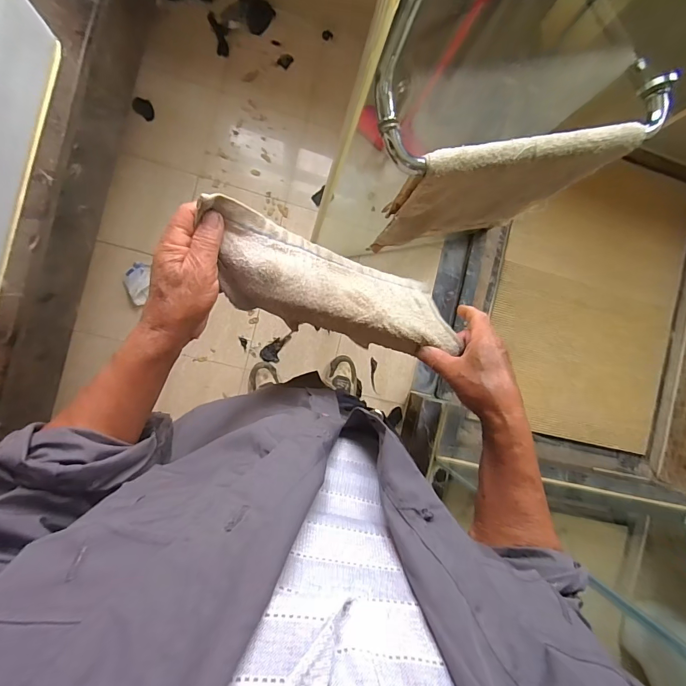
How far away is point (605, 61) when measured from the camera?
1255 millimetres

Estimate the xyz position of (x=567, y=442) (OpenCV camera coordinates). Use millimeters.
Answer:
(927, 409, 1595)

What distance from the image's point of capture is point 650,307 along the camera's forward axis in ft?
4.962

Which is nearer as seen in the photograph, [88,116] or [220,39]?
[88,116]

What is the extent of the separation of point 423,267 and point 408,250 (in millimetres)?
87

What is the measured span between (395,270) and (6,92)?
3.741 ft

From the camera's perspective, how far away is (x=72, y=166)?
763 millimetres

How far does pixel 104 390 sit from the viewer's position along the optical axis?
1.181 feet

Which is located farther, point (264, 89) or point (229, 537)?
point (264, 89)

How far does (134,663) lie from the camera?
0.475 ft

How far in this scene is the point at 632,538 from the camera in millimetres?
1601

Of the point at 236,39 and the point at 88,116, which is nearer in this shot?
the point at 88,116

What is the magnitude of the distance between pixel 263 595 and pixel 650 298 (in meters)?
1.839

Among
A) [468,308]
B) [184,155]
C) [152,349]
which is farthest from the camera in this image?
[184,155]

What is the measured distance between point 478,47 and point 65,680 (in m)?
1.534

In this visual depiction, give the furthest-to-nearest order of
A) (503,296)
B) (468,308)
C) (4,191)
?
1. (503,296)
2. (4,191)
3. (468,308)

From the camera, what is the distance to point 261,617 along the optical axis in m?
0.167

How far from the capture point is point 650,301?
1.508m

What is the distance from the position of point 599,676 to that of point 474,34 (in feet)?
4.639

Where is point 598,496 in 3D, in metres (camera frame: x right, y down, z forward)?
(0.989, 0.595, 1.495)

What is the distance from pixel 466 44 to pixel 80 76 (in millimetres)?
1029

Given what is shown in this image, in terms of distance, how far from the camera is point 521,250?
148.3cm

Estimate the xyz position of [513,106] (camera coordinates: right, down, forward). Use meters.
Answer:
(0.595, -0.828, 1.351)
